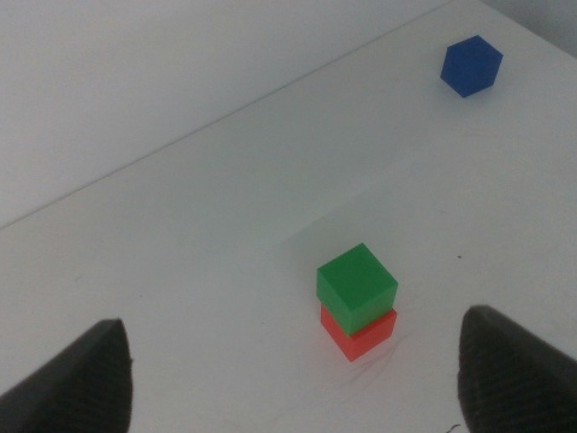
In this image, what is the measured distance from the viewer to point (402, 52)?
80.7 cm

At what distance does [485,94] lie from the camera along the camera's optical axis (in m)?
0.738

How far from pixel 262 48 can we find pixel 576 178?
0.407 m

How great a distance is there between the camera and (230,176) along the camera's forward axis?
0.690m

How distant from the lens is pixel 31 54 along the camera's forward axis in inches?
21.11

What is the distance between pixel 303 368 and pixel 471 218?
0.845ft

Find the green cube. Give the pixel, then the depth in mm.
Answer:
(355, 286), 450 mm

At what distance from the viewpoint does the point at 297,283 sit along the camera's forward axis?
1.924 ft

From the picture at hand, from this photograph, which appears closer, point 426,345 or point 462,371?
point 462,371

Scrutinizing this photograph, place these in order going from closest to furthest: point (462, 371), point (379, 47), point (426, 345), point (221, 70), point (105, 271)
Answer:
point (462, 371), point (426, 345), point (105, 271), point (221, 70), point (379, 47)

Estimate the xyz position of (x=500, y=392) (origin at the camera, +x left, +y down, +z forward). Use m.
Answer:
(-0.038, 0.032, 0.099)

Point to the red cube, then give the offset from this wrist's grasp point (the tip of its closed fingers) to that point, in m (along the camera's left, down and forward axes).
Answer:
[360, 333], offset (-0.060, 0.074, 0.361)

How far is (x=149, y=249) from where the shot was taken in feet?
2.072

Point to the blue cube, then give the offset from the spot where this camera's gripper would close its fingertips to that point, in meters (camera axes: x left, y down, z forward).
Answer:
(469, 64), offset (-0.230, -0.225, 0.587)

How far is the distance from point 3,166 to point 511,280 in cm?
55.8

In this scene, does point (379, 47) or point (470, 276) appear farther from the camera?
point (379, 47)

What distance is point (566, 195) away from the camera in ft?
2.051

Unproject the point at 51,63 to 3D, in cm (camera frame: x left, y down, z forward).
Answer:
(24.0, -15.5, 55.3)

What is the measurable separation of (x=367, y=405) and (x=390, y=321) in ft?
0.274

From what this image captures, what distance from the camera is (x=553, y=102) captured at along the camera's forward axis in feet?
2.353
